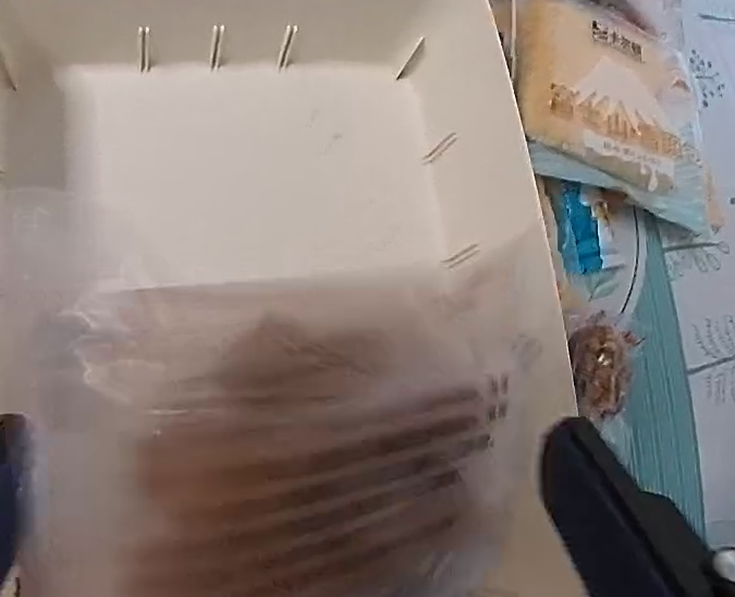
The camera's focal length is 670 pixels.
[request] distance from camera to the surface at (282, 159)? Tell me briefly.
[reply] Close to 34.3cm.
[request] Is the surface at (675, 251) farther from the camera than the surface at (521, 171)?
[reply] Yes.
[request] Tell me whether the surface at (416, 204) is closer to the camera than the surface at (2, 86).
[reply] No.
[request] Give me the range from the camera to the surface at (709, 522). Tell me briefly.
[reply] Estimated at 38.5cm.
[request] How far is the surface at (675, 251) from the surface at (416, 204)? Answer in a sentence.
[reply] I get 19.2cm.
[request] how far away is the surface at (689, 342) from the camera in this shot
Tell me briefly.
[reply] Depth: 40.6cm.
